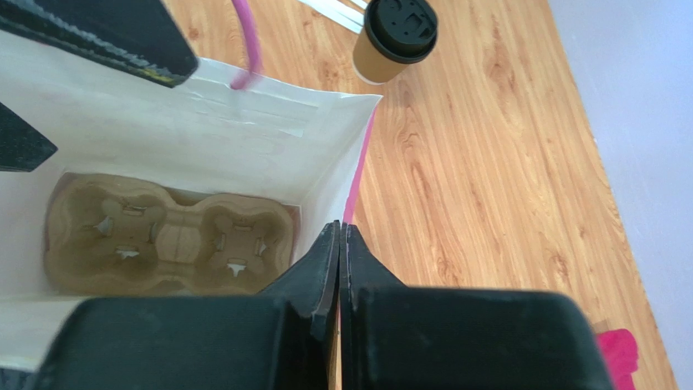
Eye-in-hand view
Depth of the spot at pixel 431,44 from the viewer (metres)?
Around 0.409 metres
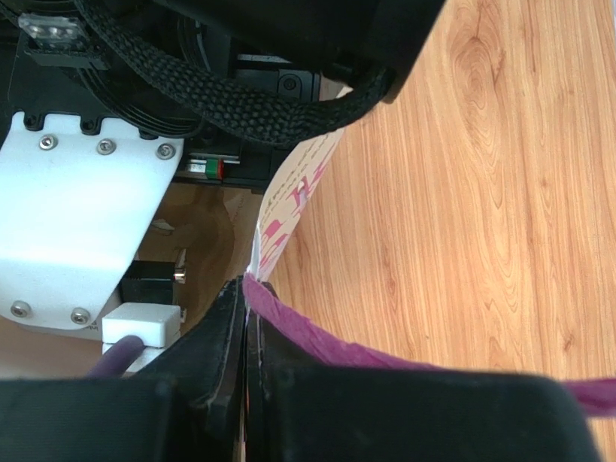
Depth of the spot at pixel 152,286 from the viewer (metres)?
Around 0.151 metres
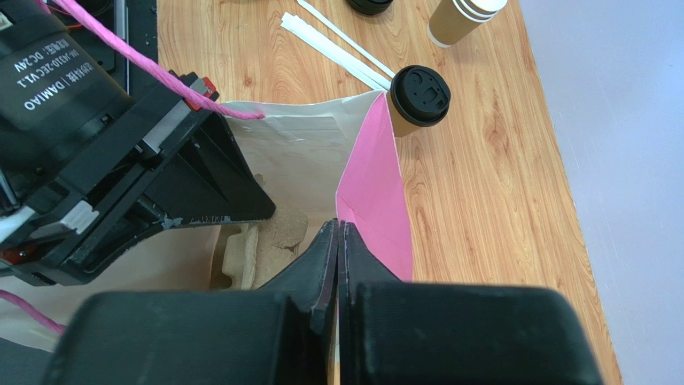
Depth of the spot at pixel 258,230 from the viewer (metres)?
Around 0.226 metres
